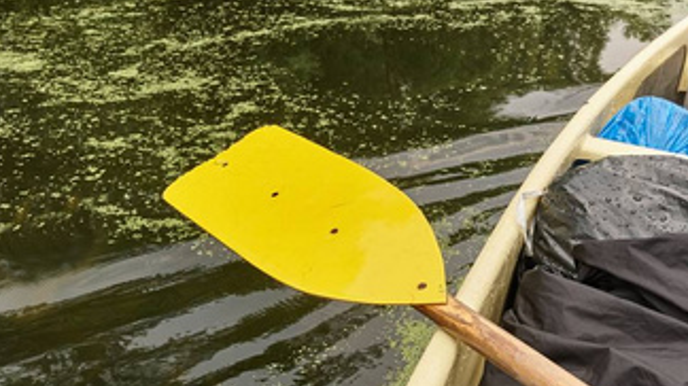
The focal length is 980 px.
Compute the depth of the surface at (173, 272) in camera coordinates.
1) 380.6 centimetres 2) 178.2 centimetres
2
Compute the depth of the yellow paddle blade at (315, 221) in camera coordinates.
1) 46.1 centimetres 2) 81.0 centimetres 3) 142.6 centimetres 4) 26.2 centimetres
3
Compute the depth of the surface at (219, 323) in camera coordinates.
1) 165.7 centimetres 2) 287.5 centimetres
1
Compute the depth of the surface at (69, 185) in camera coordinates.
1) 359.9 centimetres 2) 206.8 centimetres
2
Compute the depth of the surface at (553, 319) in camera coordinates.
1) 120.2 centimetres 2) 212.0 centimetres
1
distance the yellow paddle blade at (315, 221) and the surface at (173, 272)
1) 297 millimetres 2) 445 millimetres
2
